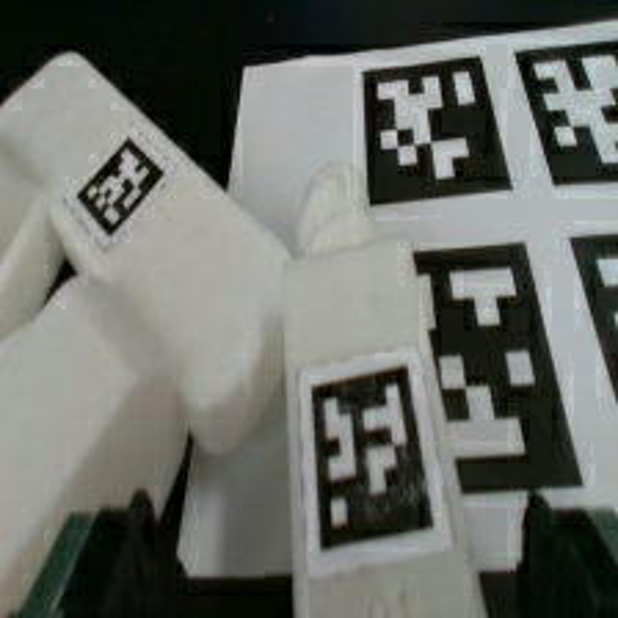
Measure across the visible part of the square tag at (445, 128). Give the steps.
Physical size ≈ 4.7 cm
Edges: (368, 139), (494, 122)
Apparent size = √((494 − 368)² + (139 − 122)²) = 127 px
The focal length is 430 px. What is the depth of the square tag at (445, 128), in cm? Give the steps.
Depth = focal length × physical size / apparent size = 430 × 4.7 / 127 = 15.9 cm
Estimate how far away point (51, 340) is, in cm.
10.2
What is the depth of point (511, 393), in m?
0.12
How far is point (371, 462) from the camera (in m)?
0.08
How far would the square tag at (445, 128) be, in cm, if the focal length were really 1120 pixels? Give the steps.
Depth = focal length × physical size / apparent size = 1120 × 4.7 / 127 = 41.4 cm
